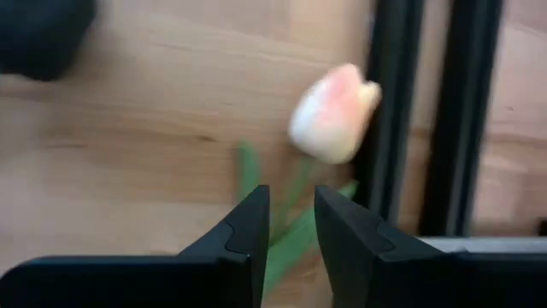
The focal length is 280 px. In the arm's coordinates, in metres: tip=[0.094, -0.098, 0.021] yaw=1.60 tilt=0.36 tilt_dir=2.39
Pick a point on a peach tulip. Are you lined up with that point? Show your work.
Peach tulip: at (334, 112)
Where the gripper would land: (272, 178)
Gap right in the picture: about 0.021 m
Gap up in the picture: about 0.034 m
Picture right, in the arm's axes = (cos(yaw), sin(yaw)) = (cos(1.60), sin(1.60)) = (-0.029, 1.000)
Picture up, in the arm's axes = (-sin(yaw), cos(yaw)) = (-1.000, -0.029)
Move = gap right * picture right + gap up * picture up = 0.021 * (-0.029, 1.000) + 0.034 * (-1.000, -0.029) = (-0.035, 0.020) m
New position = tip + move = (0.094, -0.098) + (-0.035, 0.020) = (0.059, -0.078) m
Length of the move = sqrt((-0.035)^2 + 0.020^2) = 0.040 m
Lined up (within 0.02 m)? 0.040 >= 0.02, so no
